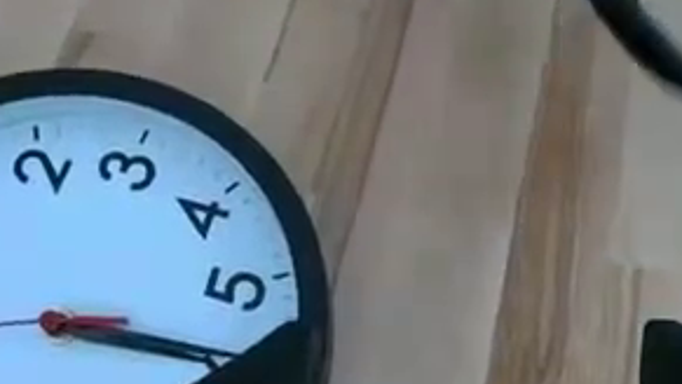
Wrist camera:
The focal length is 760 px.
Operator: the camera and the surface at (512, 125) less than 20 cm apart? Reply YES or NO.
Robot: NO
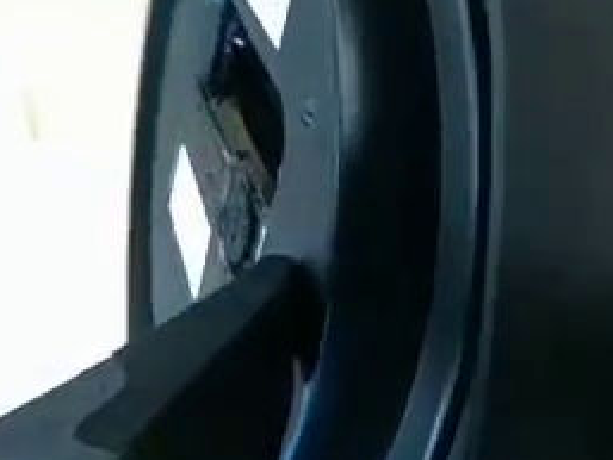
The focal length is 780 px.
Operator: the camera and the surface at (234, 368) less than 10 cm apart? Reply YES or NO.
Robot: YES
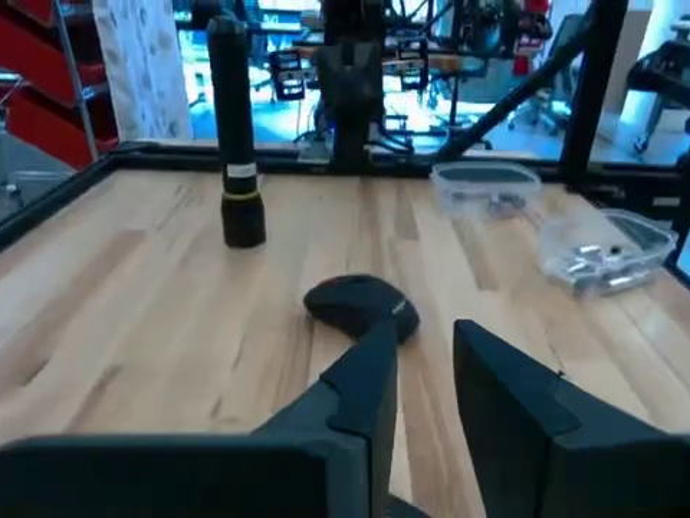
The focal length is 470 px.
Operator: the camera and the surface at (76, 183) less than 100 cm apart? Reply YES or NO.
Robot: YES
